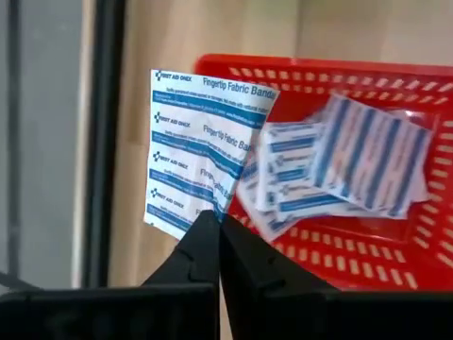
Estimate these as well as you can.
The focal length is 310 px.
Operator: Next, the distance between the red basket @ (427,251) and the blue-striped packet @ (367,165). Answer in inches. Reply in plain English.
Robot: The Euclidean distance from the red basket @ (427,251) to the blue-striped packet @ (367,165) measures 2.4 in.
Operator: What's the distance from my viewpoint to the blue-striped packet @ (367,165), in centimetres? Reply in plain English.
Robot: The z-distance from the camera to the blue-striped packet @ (367,165) is 17.1 cm.
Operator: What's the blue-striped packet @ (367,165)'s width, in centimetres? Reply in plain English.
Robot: The blue-striped packet @ (367,165) is roughly 5.8 cm across.
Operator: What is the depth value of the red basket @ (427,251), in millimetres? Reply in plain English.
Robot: Along the camera's viewing axis, the red basket @ (427,251) is 172 mm out.
